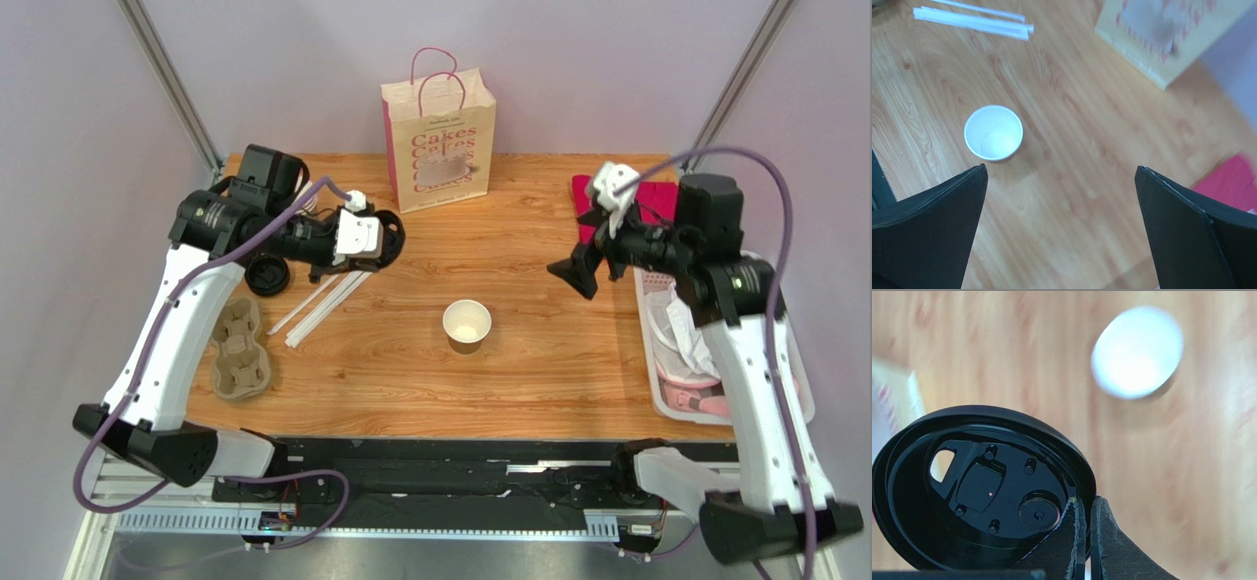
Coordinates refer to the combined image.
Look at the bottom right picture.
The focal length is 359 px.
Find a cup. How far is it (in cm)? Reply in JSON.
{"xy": [1138, 352], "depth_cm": 38.9}
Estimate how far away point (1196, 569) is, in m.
0.43
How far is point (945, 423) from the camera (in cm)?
13.5
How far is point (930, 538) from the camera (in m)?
0.15
